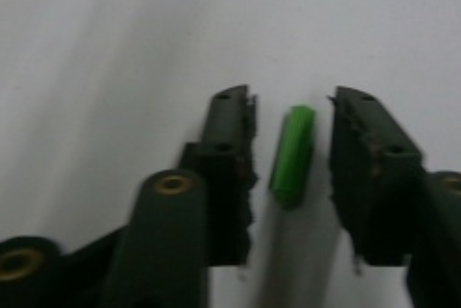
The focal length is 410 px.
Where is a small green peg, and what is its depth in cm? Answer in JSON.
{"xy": [292, 155], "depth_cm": 10.7}
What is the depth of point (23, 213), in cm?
10.3
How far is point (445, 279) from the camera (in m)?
0.060
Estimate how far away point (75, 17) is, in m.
0.126
